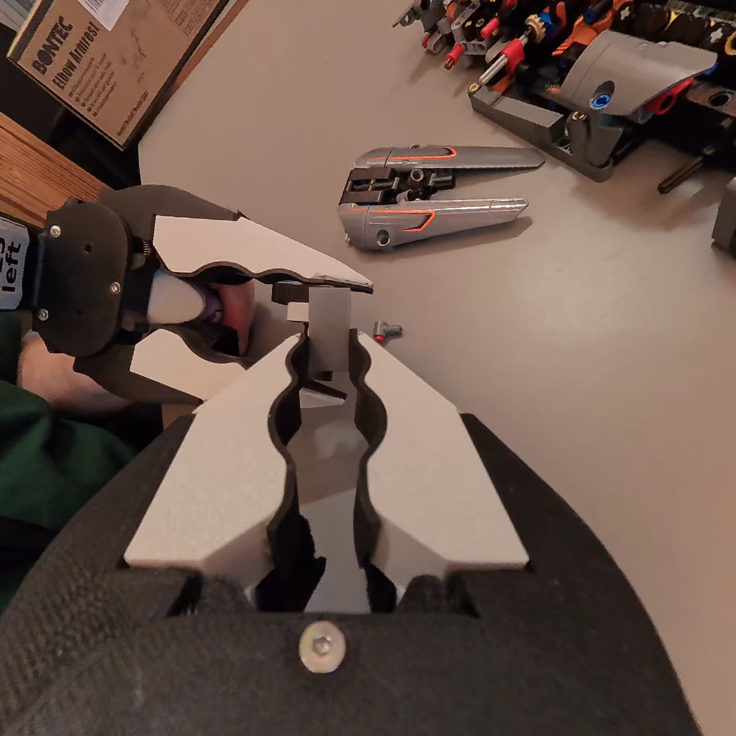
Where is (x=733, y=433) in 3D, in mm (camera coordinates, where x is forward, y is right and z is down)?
(143, 119, 22)

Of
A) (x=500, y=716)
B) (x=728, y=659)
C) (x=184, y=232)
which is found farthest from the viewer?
(x=184, y=232)

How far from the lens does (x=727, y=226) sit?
0.151m

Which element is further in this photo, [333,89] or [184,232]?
[333,89]

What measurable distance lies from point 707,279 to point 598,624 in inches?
6.09

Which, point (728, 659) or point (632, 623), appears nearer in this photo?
point (632, 623)

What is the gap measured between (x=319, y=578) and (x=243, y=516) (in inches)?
5.89

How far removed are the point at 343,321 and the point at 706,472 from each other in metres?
0.132

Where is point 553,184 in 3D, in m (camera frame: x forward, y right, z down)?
(0.206, 0.089, -0.090)

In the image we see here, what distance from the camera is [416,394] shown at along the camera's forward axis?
0.102 meters

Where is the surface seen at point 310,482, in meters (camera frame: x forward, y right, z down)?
(0.216, -0.033, 0.064)

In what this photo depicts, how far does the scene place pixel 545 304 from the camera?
0.188m

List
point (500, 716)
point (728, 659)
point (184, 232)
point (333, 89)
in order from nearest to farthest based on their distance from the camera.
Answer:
point (500, 716) → point (728, 659) → point (184, 232) → point (333, 89)

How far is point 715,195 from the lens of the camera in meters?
0.170

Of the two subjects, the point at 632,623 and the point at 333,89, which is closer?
the point at 632,623

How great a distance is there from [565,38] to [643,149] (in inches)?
3.04

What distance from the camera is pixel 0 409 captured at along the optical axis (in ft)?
0.804

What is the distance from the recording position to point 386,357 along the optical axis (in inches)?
4.58

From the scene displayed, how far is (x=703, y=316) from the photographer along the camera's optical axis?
159 millimetres

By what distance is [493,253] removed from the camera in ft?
0.685

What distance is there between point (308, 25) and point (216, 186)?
18.2 cm

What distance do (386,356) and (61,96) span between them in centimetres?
63.2

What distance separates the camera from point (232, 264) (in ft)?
0.549
